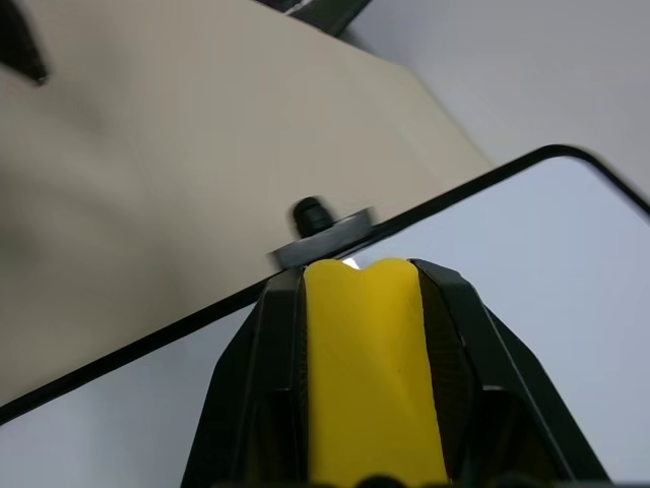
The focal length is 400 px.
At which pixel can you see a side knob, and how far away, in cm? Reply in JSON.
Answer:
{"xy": [312, 212], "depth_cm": 13.1}

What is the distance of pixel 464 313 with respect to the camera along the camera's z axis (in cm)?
7.4

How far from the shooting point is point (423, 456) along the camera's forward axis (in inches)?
2.89

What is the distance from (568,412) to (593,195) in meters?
0.093

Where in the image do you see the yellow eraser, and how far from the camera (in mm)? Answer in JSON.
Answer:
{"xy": [371, 377], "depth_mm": 81}

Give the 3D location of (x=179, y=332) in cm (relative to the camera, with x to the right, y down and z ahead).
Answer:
(-4.1, 2.6, 11.5)

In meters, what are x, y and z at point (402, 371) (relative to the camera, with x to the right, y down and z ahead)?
(0.017, 0.027, 0.083)

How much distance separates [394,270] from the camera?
98 mm

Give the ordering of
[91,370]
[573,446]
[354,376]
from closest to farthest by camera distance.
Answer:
[573,446]
[354,376]
[91,370]

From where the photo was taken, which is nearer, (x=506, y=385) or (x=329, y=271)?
(x=506, y=385)

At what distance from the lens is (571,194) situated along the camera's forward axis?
128 mm

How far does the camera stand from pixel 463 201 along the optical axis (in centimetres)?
13.0

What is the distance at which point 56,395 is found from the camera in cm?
10.7

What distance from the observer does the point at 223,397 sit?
62mm

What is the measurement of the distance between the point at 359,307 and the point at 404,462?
3.2 cm

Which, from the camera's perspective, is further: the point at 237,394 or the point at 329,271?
the point at 329,271

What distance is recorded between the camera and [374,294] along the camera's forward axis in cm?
9.5
